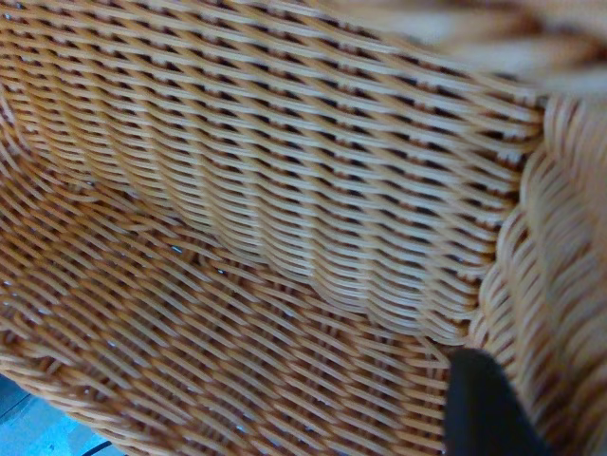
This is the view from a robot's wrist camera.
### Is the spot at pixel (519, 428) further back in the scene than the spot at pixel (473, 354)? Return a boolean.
False

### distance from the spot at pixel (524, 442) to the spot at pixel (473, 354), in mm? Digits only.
33

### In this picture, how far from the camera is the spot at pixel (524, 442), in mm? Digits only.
89

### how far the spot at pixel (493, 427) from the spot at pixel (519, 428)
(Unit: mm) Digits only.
4

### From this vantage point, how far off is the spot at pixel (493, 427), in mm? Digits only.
93

